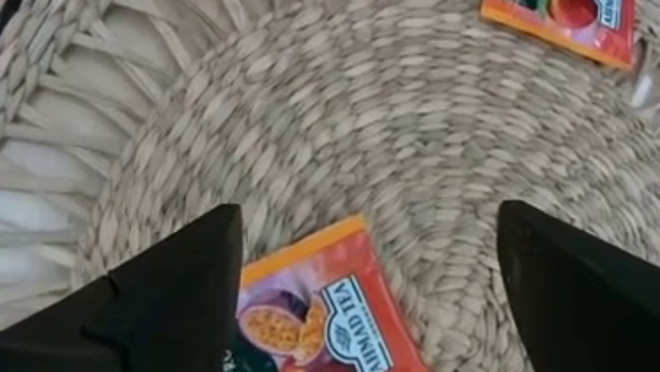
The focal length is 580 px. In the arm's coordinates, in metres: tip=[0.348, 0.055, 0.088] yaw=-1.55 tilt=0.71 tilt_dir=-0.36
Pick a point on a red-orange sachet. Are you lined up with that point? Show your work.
Red-orange sachet: at (319, 337)
Spot straight below the gripper: (279, 264)
Error right in the picture ≈ 0.014 m
Error up in the picture ≈ -0.022 m
Picture right, in the arm's axes = (cos(yaw), sin(yaw)) = (cos(-1.55), sin(-1.55)) = (0.021, -1.000)
Picture up, in the arm's axes = (-sin(yaw), cos(yaw)) = (1.000, 0.021)
Move = error right × picture right + error up × picture up = 0.014 × (0.021, -1.000) + (-0.022) × (1.000, 0.021) = (-0.022, -0.014) m
Target = tip + move = (0.348, 0.055) + (-0.022, -0.014) = (0.326, 0.041) m
Length of the move = √((-0.022)² + (-0.014)²) = 0.026 m
Lined up (within 0.02 m)? 0.026 ≥ 0.02, so no
